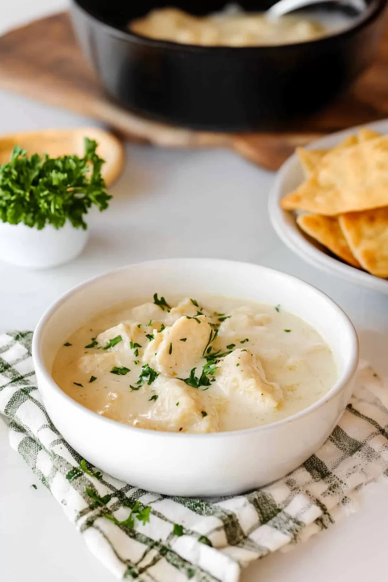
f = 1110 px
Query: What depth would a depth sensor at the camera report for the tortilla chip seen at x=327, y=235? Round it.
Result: 68 centimetres
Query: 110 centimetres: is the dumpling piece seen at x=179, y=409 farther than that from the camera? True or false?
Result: false
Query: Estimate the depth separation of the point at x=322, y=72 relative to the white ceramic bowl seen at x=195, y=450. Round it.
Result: 32 centimetres
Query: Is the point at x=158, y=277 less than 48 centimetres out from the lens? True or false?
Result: false
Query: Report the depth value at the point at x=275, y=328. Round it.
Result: 60 centimetres
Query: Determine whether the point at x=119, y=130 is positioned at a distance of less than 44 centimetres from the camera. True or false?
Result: false
